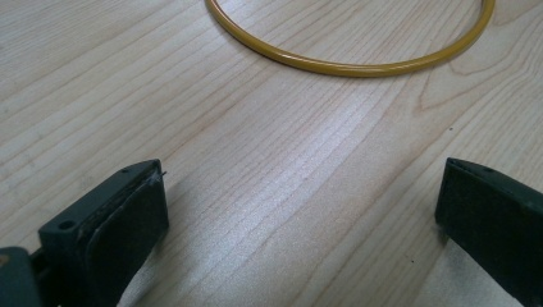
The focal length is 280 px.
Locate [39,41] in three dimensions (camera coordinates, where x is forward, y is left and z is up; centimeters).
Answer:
(13.9, 11.7, 5.7)

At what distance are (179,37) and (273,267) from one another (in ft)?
0.38

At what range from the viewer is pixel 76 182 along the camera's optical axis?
106 millimetres

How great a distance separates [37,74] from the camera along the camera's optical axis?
129 mm

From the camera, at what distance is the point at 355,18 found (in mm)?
145

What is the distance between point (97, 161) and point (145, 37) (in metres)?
0.07

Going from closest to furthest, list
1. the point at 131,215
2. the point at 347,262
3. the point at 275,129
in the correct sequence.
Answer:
the point at 131,215 < the point at 347,262 < the point at 275,129

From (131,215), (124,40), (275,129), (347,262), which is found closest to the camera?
(131,215)

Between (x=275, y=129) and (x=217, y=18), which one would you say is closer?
(x=275, y=129)

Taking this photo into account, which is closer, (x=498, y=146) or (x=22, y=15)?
(x=498, y=146)

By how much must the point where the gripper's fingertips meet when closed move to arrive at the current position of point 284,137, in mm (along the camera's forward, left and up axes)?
(0, 4, 14)

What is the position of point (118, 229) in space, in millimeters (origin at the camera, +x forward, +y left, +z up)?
(63, 35, -17)

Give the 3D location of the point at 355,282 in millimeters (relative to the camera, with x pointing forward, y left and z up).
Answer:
(91, -28, -42)

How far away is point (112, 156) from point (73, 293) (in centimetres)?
6.6

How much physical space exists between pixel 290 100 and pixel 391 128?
4.4 centimetres

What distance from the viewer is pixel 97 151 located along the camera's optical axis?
0.11 metres

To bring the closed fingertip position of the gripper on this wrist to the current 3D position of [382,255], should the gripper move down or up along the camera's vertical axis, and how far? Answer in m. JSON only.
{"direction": "down", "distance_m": 0.027}

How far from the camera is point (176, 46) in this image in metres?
0.14

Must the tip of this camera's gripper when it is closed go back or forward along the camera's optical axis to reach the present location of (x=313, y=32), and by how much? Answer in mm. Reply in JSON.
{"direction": "forward", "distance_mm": 26}

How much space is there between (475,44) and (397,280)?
12.2cm

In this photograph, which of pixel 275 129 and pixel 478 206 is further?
pixel 275 129

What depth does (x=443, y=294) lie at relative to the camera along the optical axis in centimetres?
8.6

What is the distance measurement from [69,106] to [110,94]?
0.02 m

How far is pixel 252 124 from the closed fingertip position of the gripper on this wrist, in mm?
26

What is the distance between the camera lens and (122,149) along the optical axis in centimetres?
11.2

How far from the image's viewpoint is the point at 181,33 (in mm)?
140

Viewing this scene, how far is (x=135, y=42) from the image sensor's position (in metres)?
0.14
